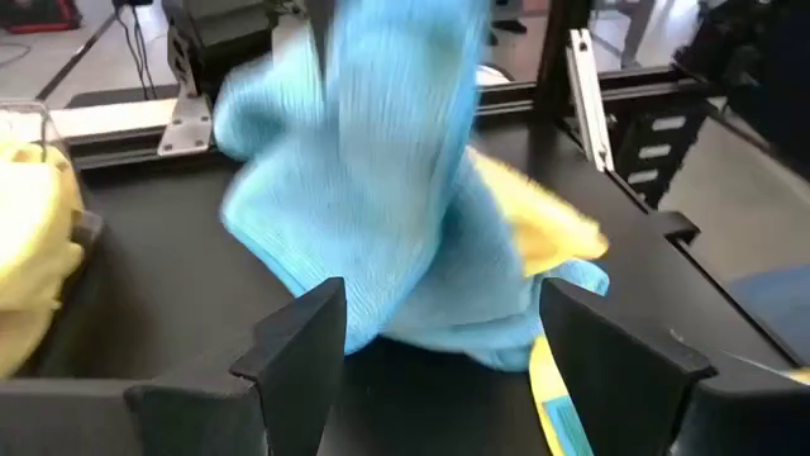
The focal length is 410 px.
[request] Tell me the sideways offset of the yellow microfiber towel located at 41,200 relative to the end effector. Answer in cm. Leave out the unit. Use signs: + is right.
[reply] -25
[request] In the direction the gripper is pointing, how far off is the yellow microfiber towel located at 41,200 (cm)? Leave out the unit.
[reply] 15
